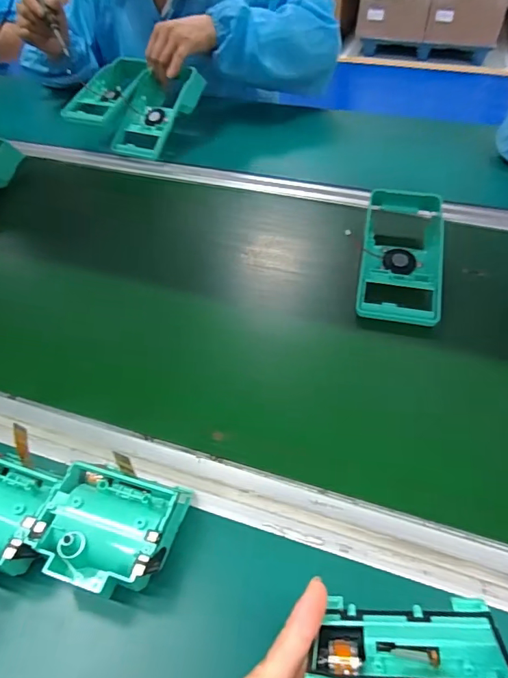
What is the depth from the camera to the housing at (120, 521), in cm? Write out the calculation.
Edges: (46, 506), (169, 553)
Physical size across the line of sight ≈ 8.3 cm
Size in the image = sqrt((169 - 46)^2 + (553 - 506)^2) = 132 px
Focal length ≈ 450 px
Distance from the camera = focal length * physical size / size in the image = 450 * 8.3 / 132 = 28.3 cm
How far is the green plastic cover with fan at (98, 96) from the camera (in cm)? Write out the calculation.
Edges: (140, 60), (78, 122)
Physical size across the line of sight ≈ 14.0 cm
Size in the image = sqrt((140 - 78)^2 + (122 - 60)^2) = 88 px
Distance from the camera = focal length * physical size / size in the image = 450 * 14.0 / 88 = 71.6 cm
